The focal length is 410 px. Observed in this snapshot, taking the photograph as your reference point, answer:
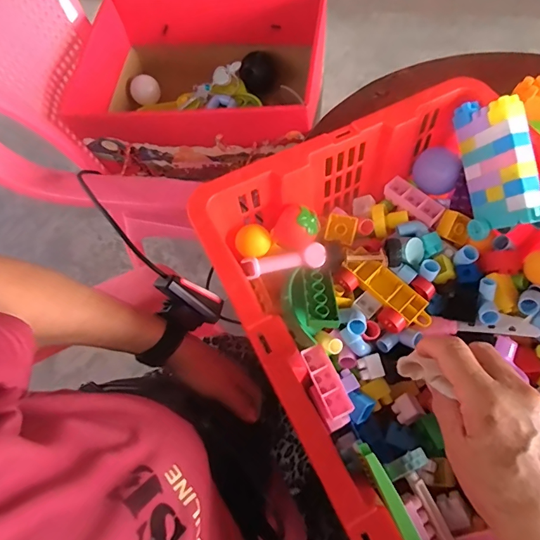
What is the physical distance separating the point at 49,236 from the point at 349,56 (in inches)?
42.15

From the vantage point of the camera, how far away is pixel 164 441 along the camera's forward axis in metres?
0.28

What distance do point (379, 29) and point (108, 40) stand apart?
106.1cm

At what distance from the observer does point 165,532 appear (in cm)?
23.7

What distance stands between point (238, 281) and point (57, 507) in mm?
193

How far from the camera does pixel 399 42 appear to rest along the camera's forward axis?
1.38 meters

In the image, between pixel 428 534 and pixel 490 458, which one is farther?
pixel 428 534

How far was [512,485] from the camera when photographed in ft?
0.71

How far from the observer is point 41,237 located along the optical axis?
1.17 meters

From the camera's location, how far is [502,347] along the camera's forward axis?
0.39 m

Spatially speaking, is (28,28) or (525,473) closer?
(525,473)

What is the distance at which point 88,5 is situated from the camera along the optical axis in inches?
28.04

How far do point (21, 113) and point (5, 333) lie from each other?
1.532 feet

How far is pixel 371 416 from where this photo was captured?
0.43m

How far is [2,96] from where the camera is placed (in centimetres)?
58.7

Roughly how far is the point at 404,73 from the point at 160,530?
2.298 ft

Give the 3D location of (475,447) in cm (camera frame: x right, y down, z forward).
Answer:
(11.8, 10.1, 23.1)

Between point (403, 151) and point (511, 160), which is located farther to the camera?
point (403, 151)

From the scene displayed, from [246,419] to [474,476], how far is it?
246mm

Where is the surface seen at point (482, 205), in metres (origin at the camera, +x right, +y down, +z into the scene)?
(0.229, -0.070, 0.429)

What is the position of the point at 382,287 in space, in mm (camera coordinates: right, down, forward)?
(122, 18, 438)

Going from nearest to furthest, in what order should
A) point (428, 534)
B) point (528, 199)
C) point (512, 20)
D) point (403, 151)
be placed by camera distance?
1. point (428, 534)
2. point (528, 199)
3. point (403, 151)
4. point (512, 20)

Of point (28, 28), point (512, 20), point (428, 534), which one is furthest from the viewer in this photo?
point (512, 20)
